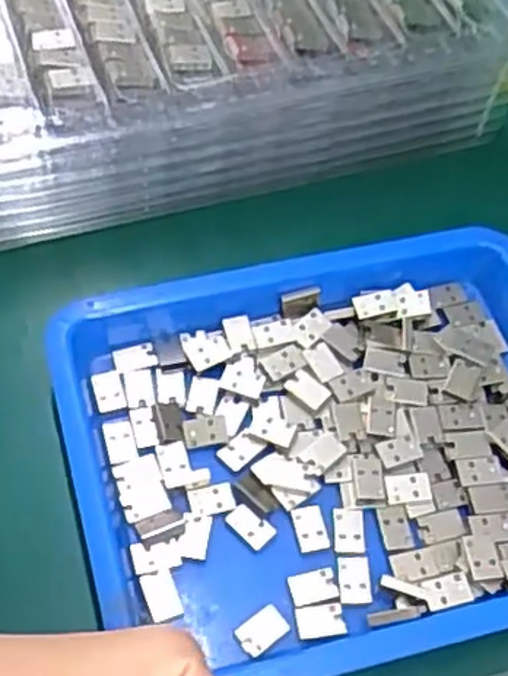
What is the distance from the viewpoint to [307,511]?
335mm

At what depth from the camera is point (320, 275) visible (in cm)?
38.4

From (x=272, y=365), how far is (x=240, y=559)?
0.284 ft

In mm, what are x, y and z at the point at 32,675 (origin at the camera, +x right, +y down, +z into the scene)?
(-57, 87, 211)

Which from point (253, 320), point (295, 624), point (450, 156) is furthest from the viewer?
point (450, 156)

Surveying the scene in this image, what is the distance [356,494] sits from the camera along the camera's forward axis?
0.34 metres

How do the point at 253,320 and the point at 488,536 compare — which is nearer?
the point at 488,536

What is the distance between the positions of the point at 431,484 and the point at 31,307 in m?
0.19

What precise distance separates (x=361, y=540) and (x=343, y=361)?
0.267 ft

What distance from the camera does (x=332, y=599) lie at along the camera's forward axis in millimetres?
318

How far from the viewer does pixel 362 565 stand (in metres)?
0.33

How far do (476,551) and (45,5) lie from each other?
0.31m

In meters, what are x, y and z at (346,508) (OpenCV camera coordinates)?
(0.037, 0.068, 0.337)

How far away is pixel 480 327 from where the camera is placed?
0.39 m

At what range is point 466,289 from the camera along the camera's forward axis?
403 millimetres

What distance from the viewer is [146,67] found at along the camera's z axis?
0.39 metres

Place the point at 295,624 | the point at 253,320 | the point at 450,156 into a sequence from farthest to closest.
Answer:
1. the point at 450,156
2. the point at 253,320
3. the point at 295,624

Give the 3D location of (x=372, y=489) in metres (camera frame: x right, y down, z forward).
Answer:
(0.048, 0.061, 0.341)

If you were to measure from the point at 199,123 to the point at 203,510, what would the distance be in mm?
170

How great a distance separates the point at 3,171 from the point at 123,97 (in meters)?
0.06

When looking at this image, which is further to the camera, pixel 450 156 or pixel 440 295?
pixel 450 156

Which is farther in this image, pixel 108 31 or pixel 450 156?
pixel 450 156

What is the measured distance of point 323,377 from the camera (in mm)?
368
